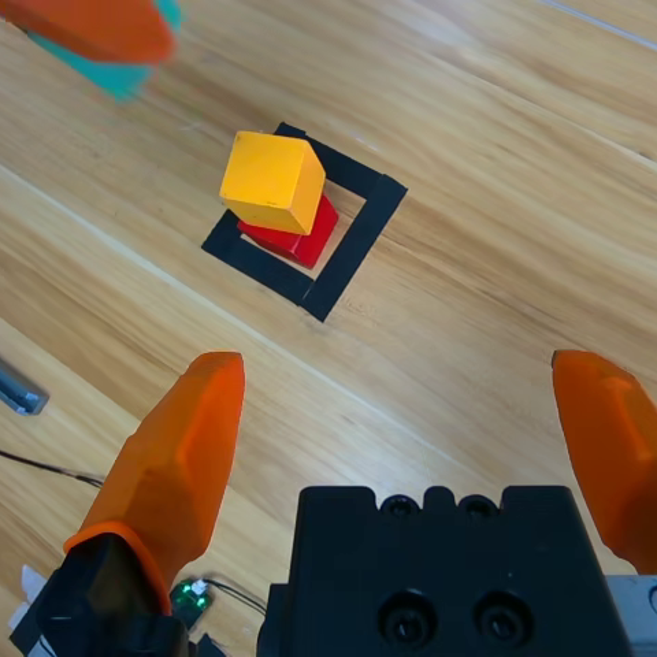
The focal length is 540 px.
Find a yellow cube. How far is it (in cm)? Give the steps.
Location: (275, 177)
Edge pixels: (227, 172), (322, 191)
Size in pixels = √((322 − 227)² + (191 − 172)²) = 97 px
Physical size ≈ 5.2 cm
Depth = focal length × physical size ÷ size in pixels = 540 × 5.2 ÷ 97 = 28.9 cm
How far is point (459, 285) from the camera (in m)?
0.332
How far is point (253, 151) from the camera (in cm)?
27.7
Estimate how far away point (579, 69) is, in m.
0.339
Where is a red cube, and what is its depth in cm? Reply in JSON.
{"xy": [303, 249], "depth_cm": 32.6}
